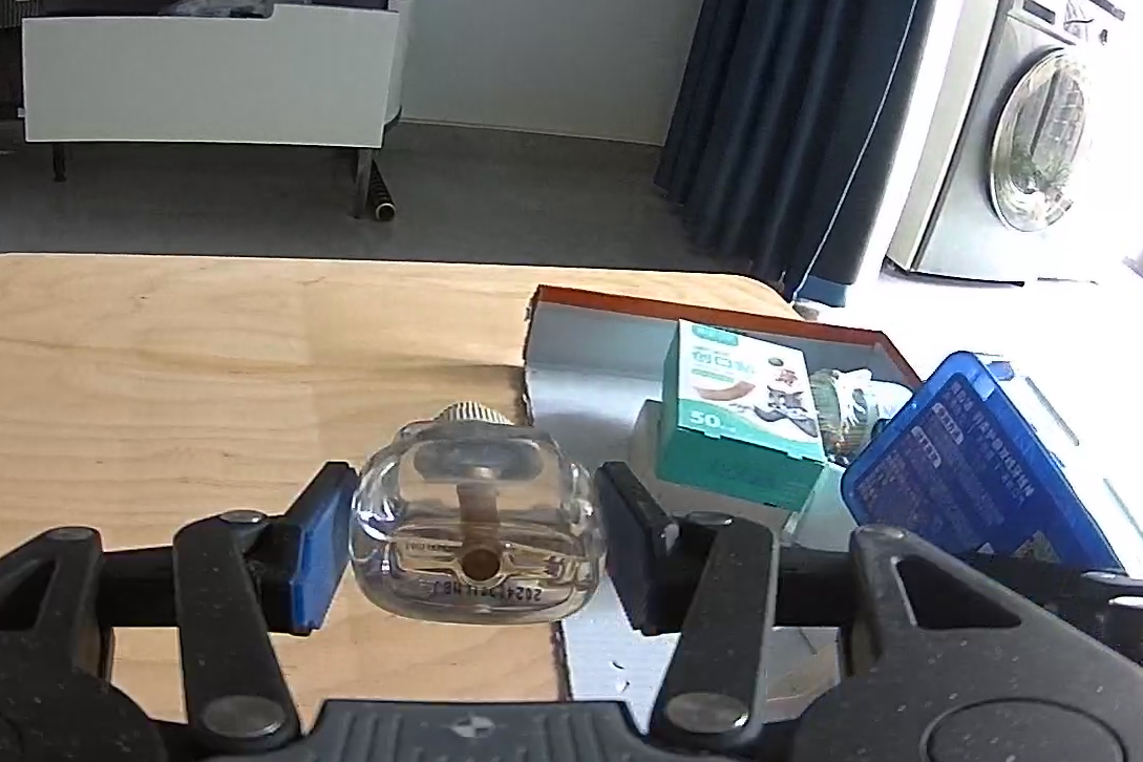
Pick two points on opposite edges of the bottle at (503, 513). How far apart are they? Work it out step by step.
Physical size ≈ 4.1 cm
Edge pixels: (353, 513), (597, 513)
Apparent size = 597 - 353 = 244 px
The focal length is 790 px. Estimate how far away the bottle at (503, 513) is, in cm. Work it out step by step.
Distance from the camera = focal length · physical size / apparent size = 790 · 4.1 / 244 = 13.3 cm
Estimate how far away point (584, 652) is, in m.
0.28
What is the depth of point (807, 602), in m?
0.09
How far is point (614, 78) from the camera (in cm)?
176.7
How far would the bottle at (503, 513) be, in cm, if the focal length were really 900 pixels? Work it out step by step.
Distance from the camera = focal length · physical size / apparent size = 900 · 4.1 / 244 = 15.1 cm
